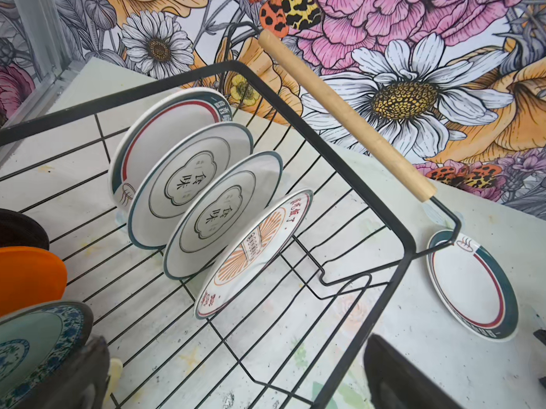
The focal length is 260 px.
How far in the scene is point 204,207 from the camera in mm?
263

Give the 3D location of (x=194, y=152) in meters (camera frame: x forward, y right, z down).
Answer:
(0.265, -0.085, -0.051)

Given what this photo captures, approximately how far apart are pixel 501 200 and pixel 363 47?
548 millimetres

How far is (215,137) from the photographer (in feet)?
0.904

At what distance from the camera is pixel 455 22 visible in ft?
1.346

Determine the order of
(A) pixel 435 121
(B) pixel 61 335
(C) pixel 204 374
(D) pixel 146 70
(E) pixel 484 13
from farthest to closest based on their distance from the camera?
(A) pixel 435 121, (D) pixel 146 70, (E) pixel 484 13, (C) pixel 204 374, (B) pixel 61 335

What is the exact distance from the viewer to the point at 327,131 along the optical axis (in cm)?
57.1

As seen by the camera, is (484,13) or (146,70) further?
(146,70)

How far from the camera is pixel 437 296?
48.7 cm

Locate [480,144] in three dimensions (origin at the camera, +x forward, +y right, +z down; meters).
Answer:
(0.583, 0.407, -0.111)

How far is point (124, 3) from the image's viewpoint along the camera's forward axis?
0.388 meters

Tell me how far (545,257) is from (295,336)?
24.95 inches

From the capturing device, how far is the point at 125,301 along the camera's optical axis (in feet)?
0.966

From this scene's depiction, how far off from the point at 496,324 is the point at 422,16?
0.474 meters

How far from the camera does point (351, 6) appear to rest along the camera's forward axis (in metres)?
0.393

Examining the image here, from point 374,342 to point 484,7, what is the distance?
485mm

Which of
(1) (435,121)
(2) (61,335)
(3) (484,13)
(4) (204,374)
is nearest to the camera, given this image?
(2) (61,335)

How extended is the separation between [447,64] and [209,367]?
1.787ft

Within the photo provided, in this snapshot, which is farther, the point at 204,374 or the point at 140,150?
the point at 204,374

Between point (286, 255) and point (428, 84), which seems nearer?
point (286, 255)

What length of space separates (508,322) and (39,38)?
92.1 cm

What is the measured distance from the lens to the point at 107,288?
0.960 ft

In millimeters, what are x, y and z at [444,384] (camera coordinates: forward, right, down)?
(411, 241, 241)
